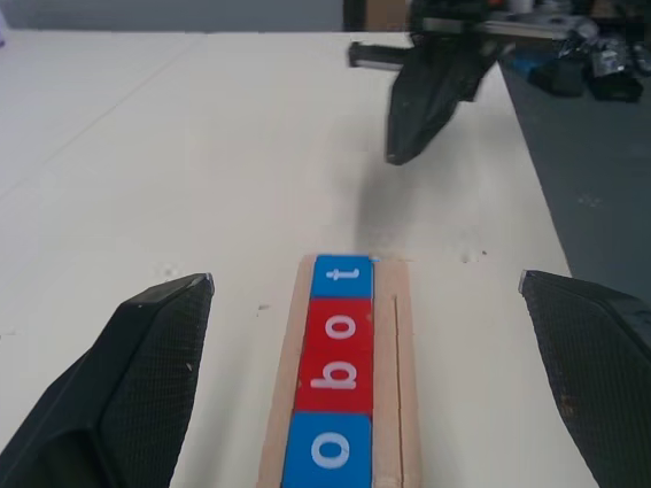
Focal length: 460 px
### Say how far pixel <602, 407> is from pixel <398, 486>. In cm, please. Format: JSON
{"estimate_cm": 10.7}

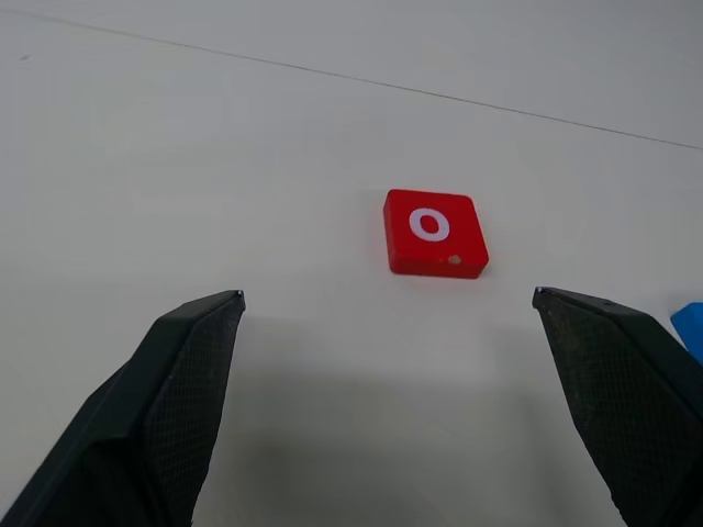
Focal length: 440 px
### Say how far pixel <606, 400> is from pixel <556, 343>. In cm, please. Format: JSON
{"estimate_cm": 2.0}

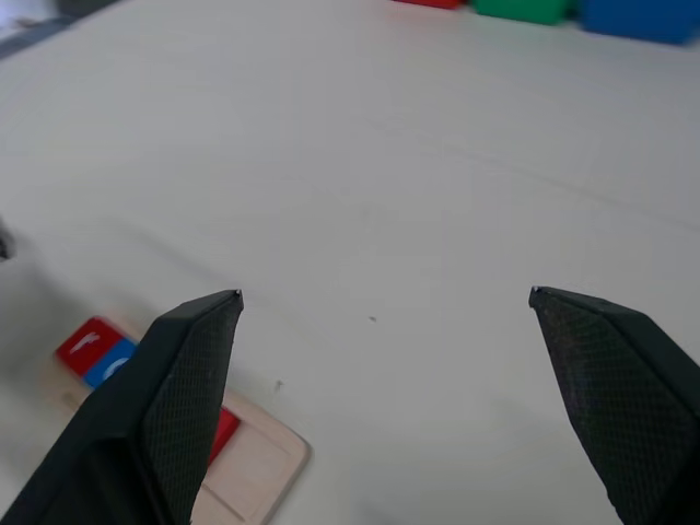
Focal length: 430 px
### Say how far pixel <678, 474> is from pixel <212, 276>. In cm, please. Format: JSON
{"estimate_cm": 27.9}

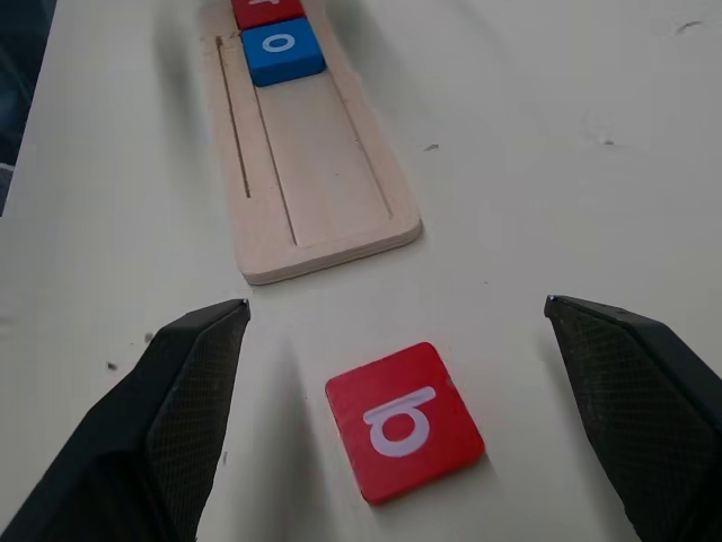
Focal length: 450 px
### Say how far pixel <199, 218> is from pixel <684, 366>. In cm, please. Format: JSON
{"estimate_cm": 14.9}

